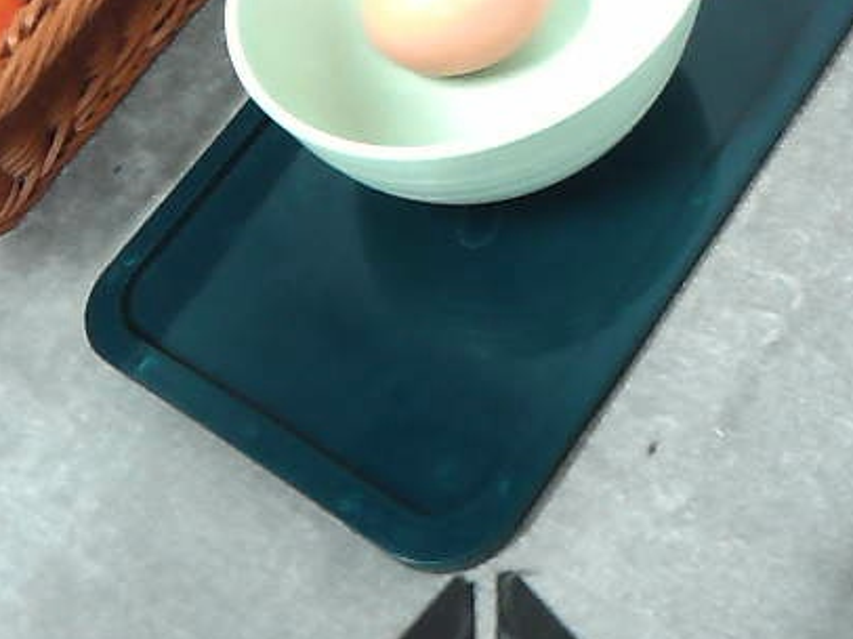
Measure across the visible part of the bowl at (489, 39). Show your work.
True size: about 11.9 cm
Edge pixels: (227, 39), (685, 39)
Apparent size = 685 - 227 = 458 px
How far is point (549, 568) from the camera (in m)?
0.245
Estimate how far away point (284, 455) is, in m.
0.267
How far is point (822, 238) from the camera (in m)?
0.263
